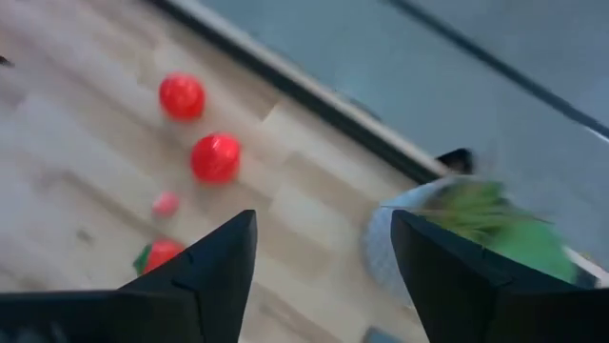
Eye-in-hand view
### Of the two upright gridlines in a rule-of-thirds overlay, which one, right or left, is more distant from the red ball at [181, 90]?
Right.

### If this photo were printed mirror-reversed across a two-page spread, which page would the red ball be on, right or left?
Right.

### If rows were numbered upward starting from the bottom edge, which of the red ball or the red cherry at [166, 249] would be in a lower-numbered row?
The red cherry.

